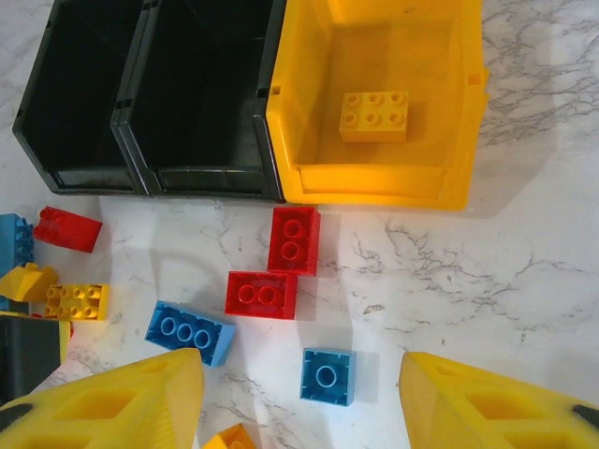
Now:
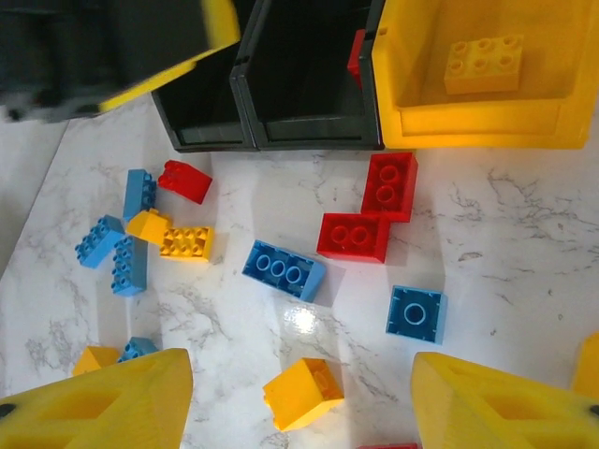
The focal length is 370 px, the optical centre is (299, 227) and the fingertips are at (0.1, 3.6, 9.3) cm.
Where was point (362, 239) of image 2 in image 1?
[270, 299]
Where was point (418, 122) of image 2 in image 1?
[317, 179]
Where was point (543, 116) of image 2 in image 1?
[429, 182]
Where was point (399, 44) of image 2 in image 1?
[293, 100]
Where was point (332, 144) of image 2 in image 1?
[232, 196]
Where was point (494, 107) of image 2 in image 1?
[386, 170]
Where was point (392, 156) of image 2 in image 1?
[295, 210]
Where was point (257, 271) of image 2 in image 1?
[162, 336]
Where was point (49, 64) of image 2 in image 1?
out of view
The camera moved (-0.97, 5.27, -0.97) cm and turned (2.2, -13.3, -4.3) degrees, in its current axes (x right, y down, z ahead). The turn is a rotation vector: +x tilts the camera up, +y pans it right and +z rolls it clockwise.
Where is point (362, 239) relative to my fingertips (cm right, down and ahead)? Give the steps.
In image 1: (270, 299)
Lens distortion: small
Corrected for the turn = (270, 299) rotated by (-2.2, 13.3, 4.3) degrees = (350, 315)
Parallax in y = 315 − 239 = 76 px
Pixels from centre = 315 − 227 = 88 px
Depth = (focal length × move down − pixels from centre × move ahead) ÷ parallax = (370 × 5.27 − 88 × (-0.97)) ÷ 76 = (1949.9 − (-85.36)) ÷ 76 = 2035.26 ÷ 76 = 26.8 cm
Right of the camera = (x − centre x) × depth ÷ focal length = (362 − 299) × 26.8 ÷ 370 = 4.6 cm
Down from the camera = (y − centre y) × depth ÷ focal length = (239 − 227) × 26.8 ÷ 370 = 0.9 cm
From the fingertips = (right, down, depth) − fingertips = (4.6, 0.9, 26.8) − (0.1, 3.6, 9.3) = (4.5, -2.7, 17.5) cm
Between the fingers? no
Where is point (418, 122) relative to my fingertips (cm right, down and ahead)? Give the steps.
In image 1: (317, 179)
Lens distortion: small
Corrected for the turn = (317, 179) rotated by (-2.2, 13.3, 4.3) degrees = (409, 197)
Parallax in y = 197 − 122 = 75 px
Pixels from centre = 197 − 227 = -30 px
Depth = (focal length × move down − pixels from centre × move ahead) ÷ parallax = (370 × 5.27 − (-30) × (-0.97)) ÷ 75 = (1949.9 − 29.1) ÷ 75 = 1920.8 ÷ 75 = 25.6 cm
Right of the camera ≈ 8.3 cm
Down from the camera ≈ -7.4 cm
From the fingertips = (right, down, depth) − fingertips = (8.3, -7.4, 25.6) − (0.1, 3.6, 9.3) = (8.2, -11.0, 16.3) cm
Between the fingers? no
